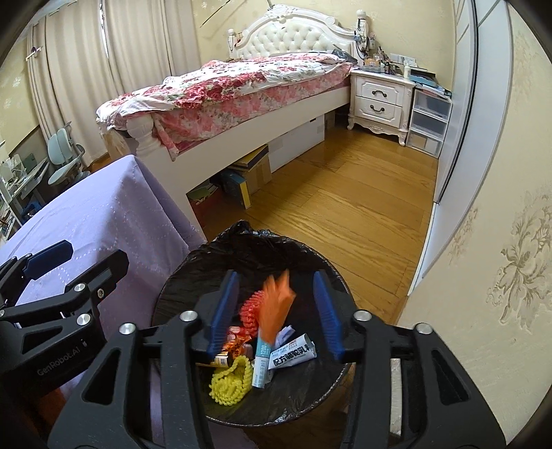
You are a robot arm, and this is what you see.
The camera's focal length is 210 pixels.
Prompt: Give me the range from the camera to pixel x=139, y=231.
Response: Roughly 27.3 cm

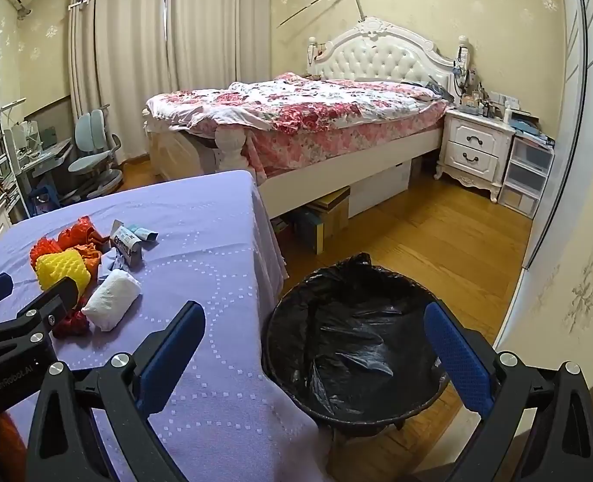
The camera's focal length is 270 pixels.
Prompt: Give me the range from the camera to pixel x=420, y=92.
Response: Roughly 137.3 cm

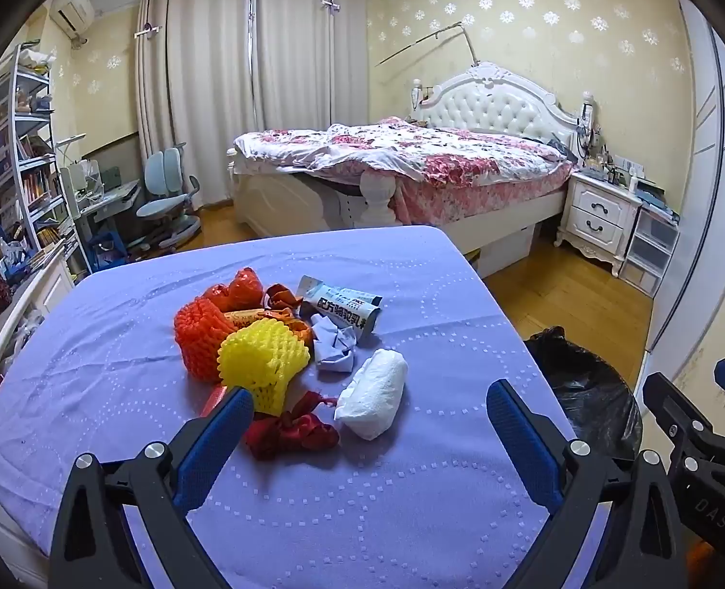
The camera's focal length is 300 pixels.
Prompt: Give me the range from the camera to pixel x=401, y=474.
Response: Roughly 16.5 cm

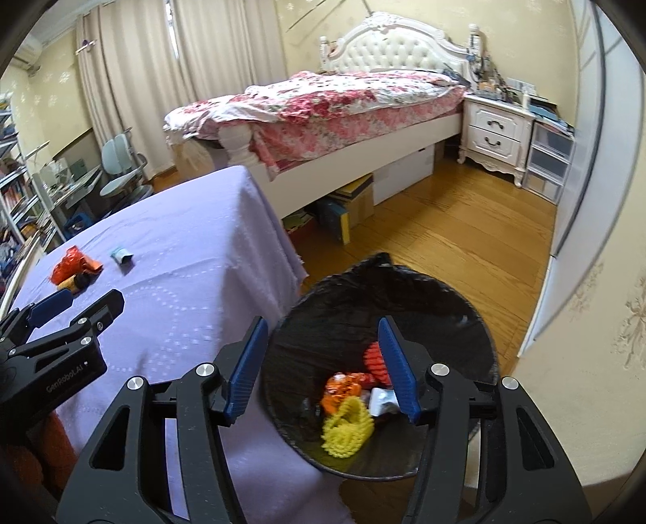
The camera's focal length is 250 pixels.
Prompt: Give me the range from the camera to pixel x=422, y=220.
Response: Roughly 116.4 cm

